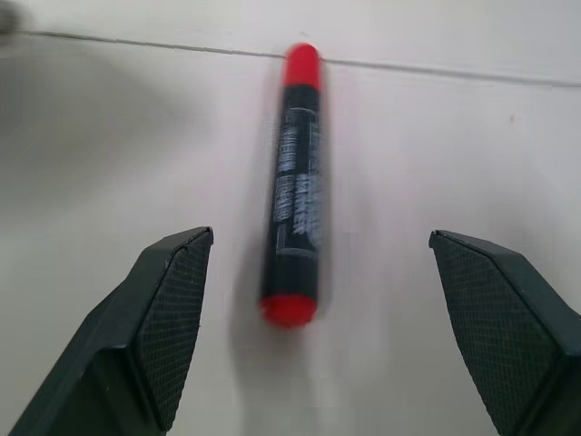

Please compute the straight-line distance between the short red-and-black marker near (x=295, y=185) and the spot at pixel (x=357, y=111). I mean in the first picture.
It comes to 0.063 m.

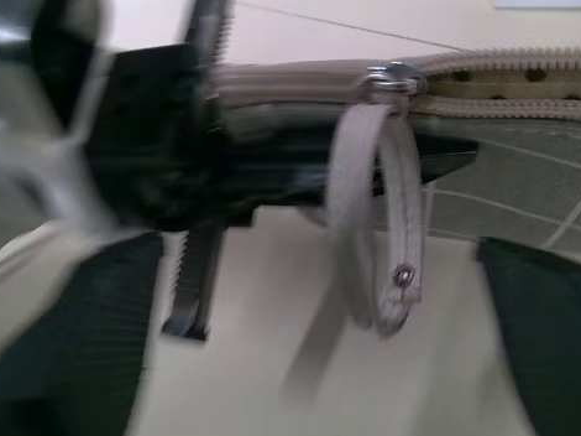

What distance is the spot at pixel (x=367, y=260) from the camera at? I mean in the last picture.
0.109 m, roughly.

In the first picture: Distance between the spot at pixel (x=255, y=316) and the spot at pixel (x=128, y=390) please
They're about 0.061 m apart.

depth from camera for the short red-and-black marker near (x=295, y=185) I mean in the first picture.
It's roughly 0.131 m from the lens.

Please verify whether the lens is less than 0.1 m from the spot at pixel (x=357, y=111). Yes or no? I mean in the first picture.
No.

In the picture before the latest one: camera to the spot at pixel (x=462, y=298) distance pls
Looks like 0.084 m.

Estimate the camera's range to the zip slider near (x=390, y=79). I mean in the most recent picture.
About 0.113 m from the camera.

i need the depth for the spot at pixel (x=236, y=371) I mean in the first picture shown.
Maybe 0.107 m.

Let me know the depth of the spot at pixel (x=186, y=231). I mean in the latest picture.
Around 0.147 m.

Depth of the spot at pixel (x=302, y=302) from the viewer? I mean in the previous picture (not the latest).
0.110 m, roughly.

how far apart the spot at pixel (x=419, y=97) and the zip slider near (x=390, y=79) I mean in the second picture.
Looks like 0.012 m.

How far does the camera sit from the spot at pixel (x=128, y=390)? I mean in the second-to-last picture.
About 0.059 m from the camera.

